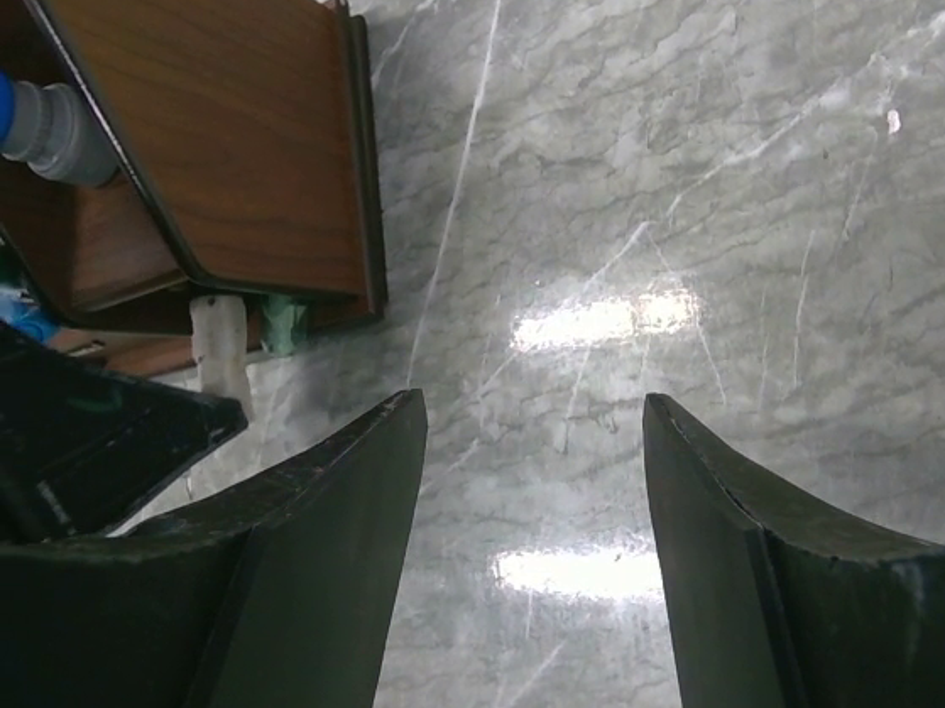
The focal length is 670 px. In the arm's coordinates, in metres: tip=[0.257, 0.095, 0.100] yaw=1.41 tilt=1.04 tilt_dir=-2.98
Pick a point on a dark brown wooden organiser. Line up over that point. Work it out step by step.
Dark brown wooden organiser: at (223, 83)
Spot straight below the gripper: (664, 399)
Offset right in the image ≈ -0.130 m
Offset up in the image ≈ 0.109 m
Image right, in the arm's axes = (cos(yaw), sin(yaw)) = (cos(1.41), sin(1.41)) = (0.160, 0.987)
Image up, in the arm's axes = (-sin(yaw), cos(yaw)) = (-0.987, 0.160)
Move = offset right × image right + offset up × image up = -0.130 × (0.160, 0.987) + 0.109 × (-0.987, 0.160) = (-0.128, -0.111) m
New position = tip + move = (0.257, 0.095) + (-0.128, -0.111) = (0.129, -0.016) m
Distance to move = √((-0.128)² + (-0.111)²) = 0.169 m
Lined up before the move (within 0.02 m)? 0.169 ≥ 0.02, so no
